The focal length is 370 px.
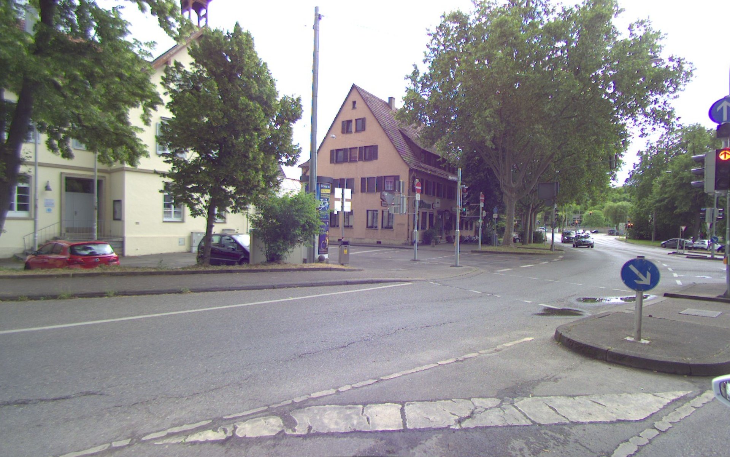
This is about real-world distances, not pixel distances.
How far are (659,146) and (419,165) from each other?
6441 cm

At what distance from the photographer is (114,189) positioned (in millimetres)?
21075

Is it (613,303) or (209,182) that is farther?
(209,182)

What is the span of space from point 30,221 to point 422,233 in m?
27.7

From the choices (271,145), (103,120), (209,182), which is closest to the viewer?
(209,182)

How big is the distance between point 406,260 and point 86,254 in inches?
483

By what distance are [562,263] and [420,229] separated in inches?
710

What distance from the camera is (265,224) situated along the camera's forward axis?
470 inches

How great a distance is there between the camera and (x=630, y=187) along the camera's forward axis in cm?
7389

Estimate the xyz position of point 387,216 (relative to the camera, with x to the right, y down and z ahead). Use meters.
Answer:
(2.08, -1.48, 39.47)

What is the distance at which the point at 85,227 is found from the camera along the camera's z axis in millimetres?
21803

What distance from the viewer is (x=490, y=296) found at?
8.70 m

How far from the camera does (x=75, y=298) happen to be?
7021mm

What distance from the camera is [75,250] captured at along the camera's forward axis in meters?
12.3

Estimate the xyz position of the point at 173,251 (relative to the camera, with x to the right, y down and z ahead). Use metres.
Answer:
(-11.27, 1.12, 21.72)

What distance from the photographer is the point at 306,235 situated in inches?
507

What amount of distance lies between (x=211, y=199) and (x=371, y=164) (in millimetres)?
23736

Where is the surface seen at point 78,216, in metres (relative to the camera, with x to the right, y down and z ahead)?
(-16.66, -0.79, 21.54)

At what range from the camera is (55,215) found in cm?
2007

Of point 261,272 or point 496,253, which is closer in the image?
point 261,272

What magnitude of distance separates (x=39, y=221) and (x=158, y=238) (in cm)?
558

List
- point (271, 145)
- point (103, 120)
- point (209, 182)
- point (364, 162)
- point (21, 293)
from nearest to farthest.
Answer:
point (21, 293) < point (209, 182) < point (271, 145) < point (103, 120) < point (364, 162)
